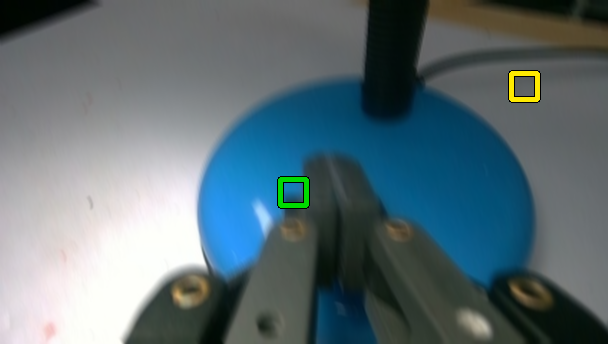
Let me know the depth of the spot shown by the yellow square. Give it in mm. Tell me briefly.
Somewhere near 193 millimeters.
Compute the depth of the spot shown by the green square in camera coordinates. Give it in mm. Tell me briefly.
Roughly 122 millimeters.
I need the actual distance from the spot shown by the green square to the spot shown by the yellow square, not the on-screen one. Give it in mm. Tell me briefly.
Somewhere around 170 millimeters.
